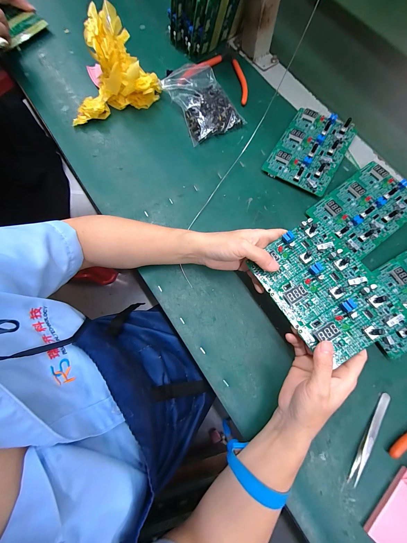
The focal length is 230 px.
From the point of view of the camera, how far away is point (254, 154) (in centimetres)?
39.4

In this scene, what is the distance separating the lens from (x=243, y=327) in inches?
12.74

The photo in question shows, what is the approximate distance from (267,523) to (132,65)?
629mm

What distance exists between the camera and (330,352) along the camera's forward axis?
0.23 meters

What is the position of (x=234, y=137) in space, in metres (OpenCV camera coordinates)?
(0.054, -0.238, 0.403)

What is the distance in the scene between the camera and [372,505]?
0.27 metres

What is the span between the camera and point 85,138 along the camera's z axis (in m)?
0.41

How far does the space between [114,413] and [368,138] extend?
571mm

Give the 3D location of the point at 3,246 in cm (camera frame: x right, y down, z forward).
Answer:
(-20.5, -2.6, 23.4)

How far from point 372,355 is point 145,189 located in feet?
1.38

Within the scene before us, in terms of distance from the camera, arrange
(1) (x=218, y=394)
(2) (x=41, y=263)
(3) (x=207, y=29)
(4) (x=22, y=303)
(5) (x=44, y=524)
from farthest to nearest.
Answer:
(3) (x=207, y=29)
(1) (x=218, y=394)
(2) (x=41, y=263)
(4) (x=22, y=303)
(5) (x=44, y=524)

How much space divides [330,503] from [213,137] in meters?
0.54

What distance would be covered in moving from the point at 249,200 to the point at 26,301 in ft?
1.06

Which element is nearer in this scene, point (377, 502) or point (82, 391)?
point (82, 391)

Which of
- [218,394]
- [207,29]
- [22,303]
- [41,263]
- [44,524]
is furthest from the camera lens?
[207,29]

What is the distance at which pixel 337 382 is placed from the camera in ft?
0.76

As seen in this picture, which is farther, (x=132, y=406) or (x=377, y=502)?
(x=377, y=502)

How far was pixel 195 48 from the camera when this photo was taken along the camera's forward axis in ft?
1.42

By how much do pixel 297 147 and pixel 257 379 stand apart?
0.37 m

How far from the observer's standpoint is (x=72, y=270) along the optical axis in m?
0.30

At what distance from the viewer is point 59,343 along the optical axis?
22.3 cm

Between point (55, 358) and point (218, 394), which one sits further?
point (218, 394)

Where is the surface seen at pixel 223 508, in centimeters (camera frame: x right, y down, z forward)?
(2.2, 25.8, 24.7)
